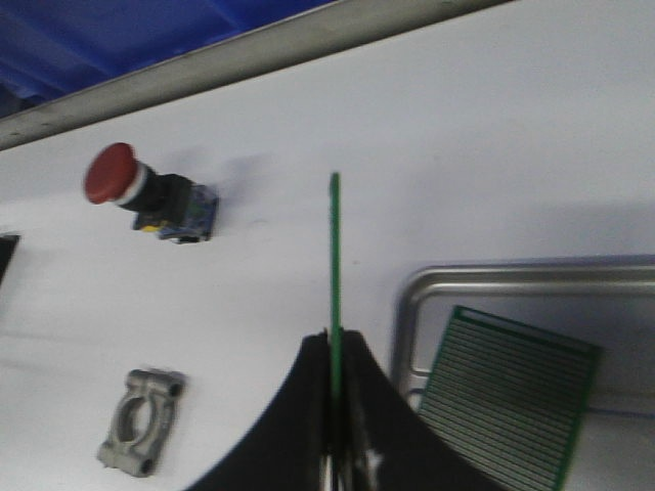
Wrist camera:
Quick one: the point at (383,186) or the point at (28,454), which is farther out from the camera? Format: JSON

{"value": "point at (28,454)"}

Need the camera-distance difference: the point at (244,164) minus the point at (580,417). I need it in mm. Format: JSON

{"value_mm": 154}

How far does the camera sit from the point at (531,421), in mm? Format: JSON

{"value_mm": 195}

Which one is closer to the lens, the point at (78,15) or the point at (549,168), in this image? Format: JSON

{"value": "point at (549,168)"}

